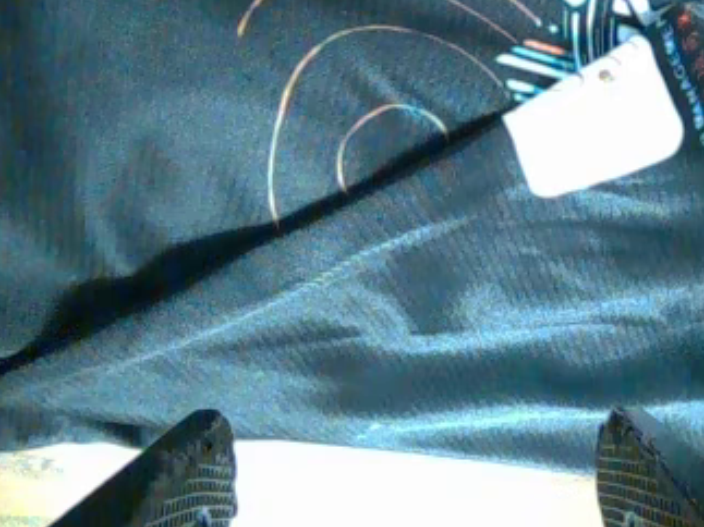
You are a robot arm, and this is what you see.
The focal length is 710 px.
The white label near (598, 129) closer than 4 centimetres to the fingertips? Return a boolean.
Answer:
False
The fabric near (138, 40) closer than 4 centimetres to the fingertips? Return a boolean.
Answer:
False
